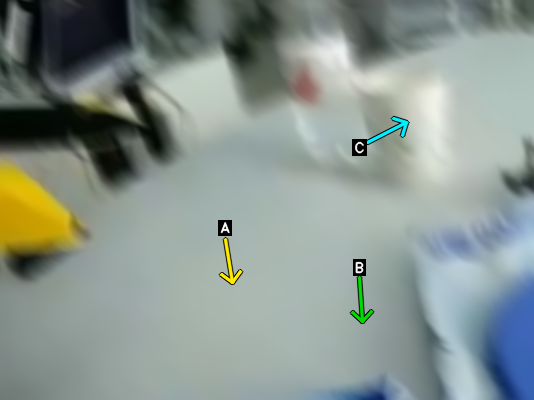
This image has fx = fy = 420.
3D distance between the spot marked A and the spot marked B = 10 centimeters
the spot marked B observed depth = 21 centimeters
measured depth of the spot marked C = 29 centimeters
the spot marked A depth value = 27 centimeters
